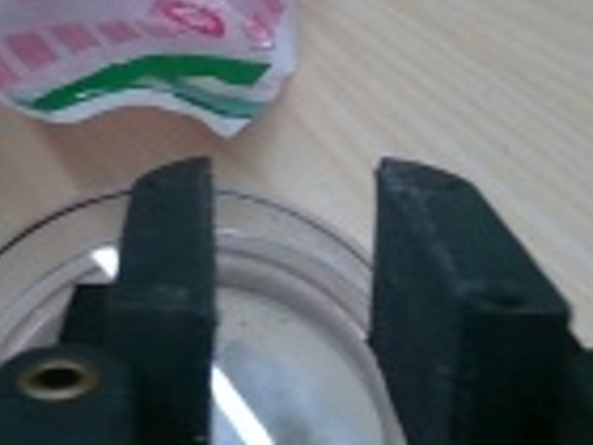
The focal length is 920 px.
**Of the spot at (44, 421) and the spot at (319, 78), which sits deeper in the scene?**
spot at (319, 78)

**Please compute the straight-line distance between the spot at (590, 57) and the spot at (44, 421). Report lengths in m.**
0.304

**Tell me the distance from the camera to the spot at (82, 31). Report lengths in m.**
0.259

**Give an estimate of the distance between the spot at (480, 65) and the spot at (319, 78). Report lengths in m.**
0.057

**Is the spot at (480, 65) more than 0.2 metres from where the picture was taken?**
yes

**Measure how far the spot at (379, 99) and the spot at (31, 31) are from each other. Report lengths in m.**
0.120

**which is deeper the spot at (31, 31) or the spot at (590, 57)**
spot at (590, 57)

